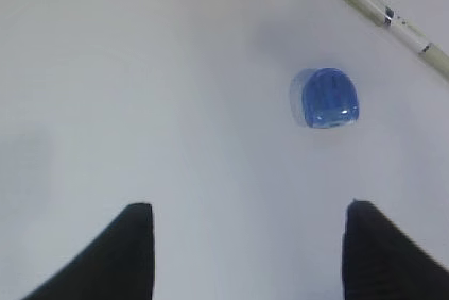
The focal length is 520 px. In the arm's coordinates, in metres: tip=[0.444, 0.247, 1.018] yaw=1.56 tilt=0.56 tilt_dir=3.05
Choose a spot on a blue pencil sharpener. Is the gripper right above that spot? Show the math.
Blue pencil sharpener: pixel (329, 93)
Going straight down, the gripper lands at: (225, 216)
Offset right in the picture ~ 0.070 m
Offset up in the picture ~ 0.084 m
Picture right, in the arm's axes = (cos(yaw), sin(yaw)) = (cos(1.56), sin(1.56)) = (0.011, 1.000)
Picture up, in the arm's axes = (-sin(yaw), cos(yaw)) = (-1.000, 0.011)
Move = offset right * picture right + offset up * picture up = 0.070 * (0.011, 1.000) + 0.084 * (-1.000, 0.011) = (-0.083, 0.071) m
New position = tip + move = (0.444, 0.247) + (-0.083, 0.071) = (0.361, 0.318) m
Length of the move = sqrt((-0.083)**2 + 0.071**2) = 0.109 m
Lined up (within 0.02 m)? 0.109 >= 0.02, so no
